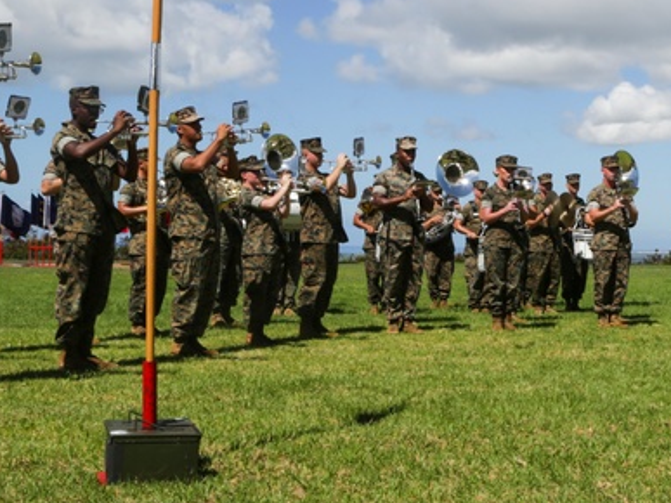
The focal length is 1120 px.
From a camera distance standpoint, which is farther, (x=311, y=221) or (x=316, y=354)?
(x=311, y=221)

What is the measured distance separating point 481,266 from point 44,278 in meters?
16.3

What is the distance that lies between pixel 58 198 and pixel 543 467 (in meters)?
6.80

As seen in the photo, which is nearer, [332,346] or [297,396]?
[297,396]

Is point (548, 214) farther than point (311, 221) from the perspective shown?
Yes

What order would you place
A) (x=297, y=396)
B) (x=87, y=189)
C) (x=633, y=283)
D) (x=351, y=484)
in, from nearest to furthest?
(x=351, y=484)
(x=297, y=396)
(x=87, y=189)
(x=633, y=283)

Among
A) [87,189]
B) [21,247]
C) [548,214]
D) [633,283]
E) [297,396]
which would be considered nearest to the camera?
[297,396]

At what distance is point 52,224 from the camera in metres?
11.4

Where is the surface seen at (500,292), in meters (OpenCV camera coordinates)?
(2.43, 0.61, 16.32)

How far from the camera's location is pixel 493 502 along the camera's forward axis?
5.39m

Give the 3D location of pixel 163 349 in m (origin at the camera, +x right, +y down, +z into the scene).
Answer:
(-1.90, 1.11, 13.05)

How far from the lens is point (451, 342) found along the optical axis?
13746mm

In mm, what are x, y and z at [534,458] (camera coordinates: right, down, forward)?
(1154, 1201, 6376)

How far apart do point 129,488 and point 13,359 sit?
21.4 ft

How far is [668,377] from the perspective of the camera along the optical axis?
32.5ft

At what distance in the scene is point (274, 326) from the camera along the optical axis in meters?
16.5

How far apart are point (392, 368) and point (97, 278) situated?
2865mm

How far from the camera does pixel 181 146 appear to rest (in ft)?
41.8

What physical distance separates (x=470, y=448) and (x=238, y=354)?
5.98 m

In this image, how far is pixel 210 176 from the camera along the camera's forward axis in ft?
49.5

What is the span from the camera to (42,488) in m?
5.85

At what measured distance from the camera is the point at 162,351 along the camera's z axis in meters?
12.8

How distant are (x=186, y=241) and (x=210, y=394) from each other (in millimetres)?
3522
